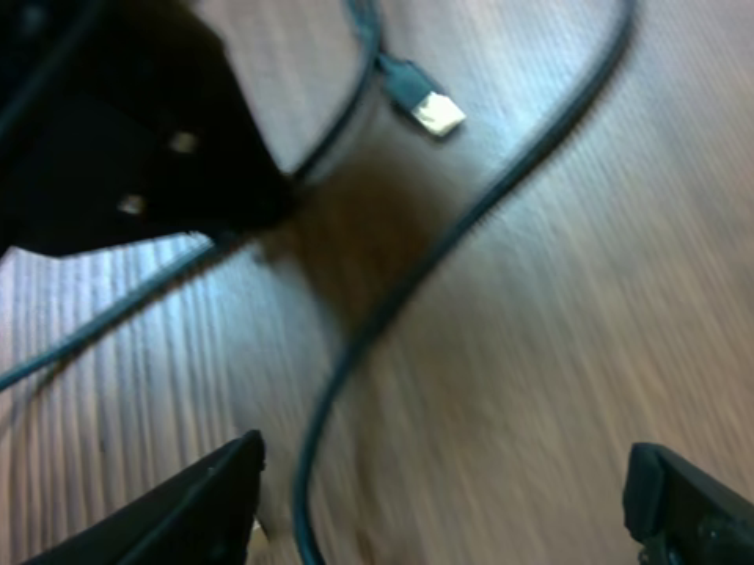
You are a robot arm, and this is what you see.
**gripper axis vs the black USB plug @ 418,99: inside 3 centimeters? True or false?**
false

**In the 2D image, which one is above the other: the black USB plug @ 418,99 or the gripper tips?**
the black USB plug @ 418,99

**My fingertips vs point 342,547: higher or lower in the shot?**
higher

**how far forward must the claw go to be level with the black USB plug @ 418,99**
125 millimeters

